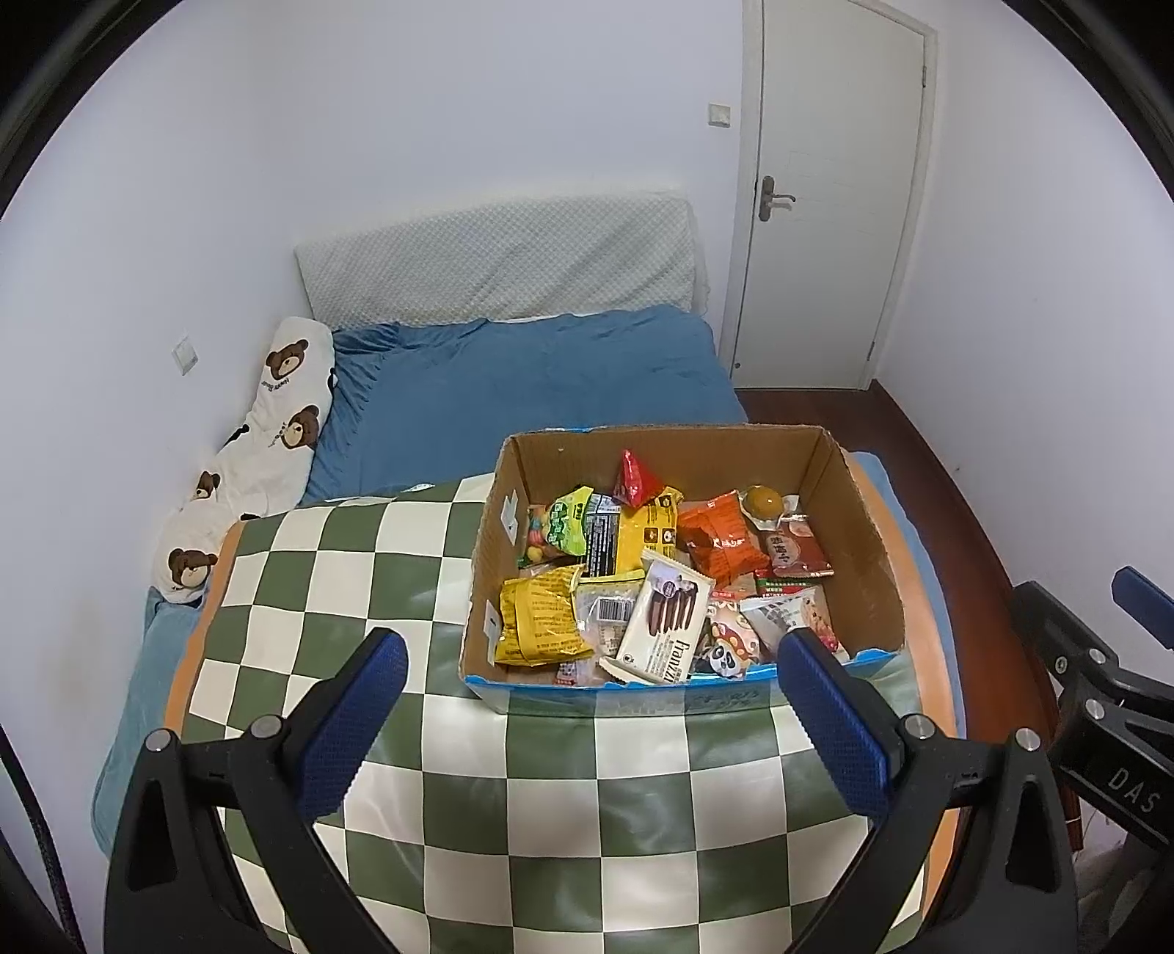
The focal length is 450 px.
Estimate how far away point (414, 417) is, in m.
1.217
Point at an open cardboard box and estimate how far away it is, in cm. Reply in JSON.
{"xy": [859, 544], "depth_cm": 36.2}
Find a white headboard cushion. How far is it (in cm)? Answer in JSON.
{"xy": [500, 257], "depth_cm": 144.7}
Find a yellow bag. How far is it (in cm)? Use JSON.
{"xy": [540, 617], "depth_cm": 34.9}
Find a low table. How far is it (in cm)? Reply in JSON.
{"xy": [910, 581], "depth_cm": 39.3}
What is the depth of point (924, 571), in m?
0.427
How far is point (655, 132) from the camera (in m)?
1.186
